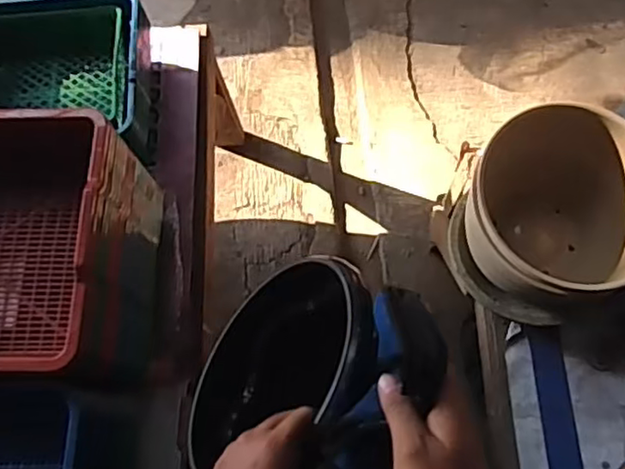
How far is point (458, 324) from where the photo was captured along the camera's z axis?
4.484ft

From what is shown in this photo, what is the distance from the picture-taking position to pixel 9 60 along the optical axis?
1143 mm

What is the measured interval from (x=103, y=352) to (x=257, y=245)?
2.479 ft

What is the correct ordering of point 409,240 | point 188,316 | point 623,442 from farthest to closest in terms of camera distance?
point 409,240 > point 188,316 > point 623,442

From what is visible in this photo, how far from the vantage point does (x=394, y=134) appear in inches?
61.59

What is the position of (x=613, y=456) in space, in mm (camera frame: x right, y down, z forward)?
(416, 305, 869)

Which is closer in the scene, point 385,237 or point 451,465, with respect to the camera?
point 451,465

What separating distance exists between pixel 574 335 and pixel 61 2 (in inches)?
37.77

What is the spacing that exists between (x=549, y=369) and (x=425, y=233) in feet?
1.92

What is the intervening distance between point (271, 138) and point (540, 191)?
30.77 inches

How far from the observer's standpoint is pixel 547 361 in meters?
0.92

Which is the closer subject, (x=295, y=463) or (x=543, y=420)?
(x=295, y=463)

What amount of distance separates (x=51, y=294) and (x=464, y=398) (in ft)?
2.90

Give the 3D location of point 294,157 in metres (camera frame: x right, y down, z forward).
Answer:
(-0.040, -0.186, 1.527)

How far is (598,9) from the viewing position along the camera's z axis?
1.58 metres

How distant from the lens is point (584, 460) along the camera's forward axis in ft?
2.86

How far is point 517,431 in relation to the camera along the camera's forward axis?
0.90 m

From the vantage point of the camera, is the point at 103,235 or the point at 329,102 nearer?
the point at 103,235

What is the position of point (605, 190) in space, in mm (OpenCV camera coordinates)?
(424, -64, 894)

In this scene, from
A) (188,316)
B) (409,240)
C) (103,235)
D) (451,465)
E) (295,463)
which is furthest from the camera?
(409,240)

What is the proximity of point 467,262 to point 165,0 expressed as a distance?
47.58 inches

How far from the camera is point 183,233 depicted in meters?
1.05

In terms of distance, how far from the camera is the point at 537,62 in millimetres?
1550
